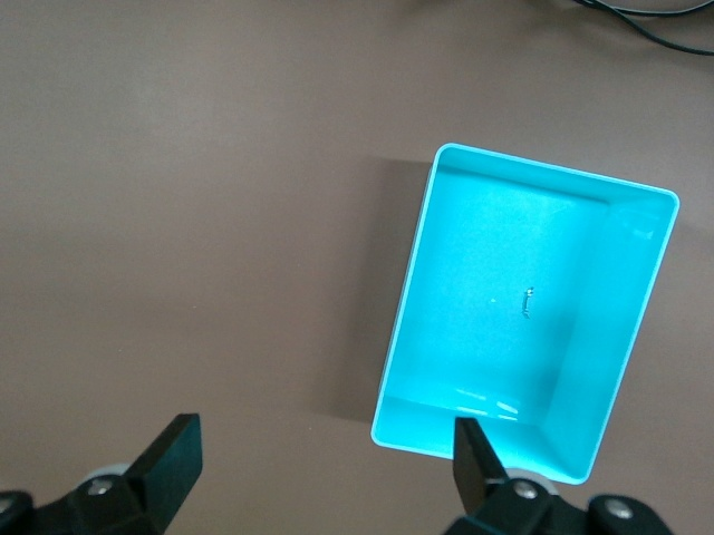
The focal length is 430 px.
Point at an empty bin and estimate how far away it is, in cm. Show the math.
Location: (625, 357)
Edges: (403, 290), (633, 343)
Size in the image = sqrt((633 - 403)**2 + (343 - 290)**2) = 236 px
True size ~ 25.4 cm
Distance = focal length * true size / size in the image = 430 * 25.4 / 236 = 46.3 cm
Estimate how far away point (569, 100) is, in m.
0.498
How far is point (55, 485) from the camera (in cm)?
59.0
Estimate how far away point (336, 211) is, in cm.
52.4
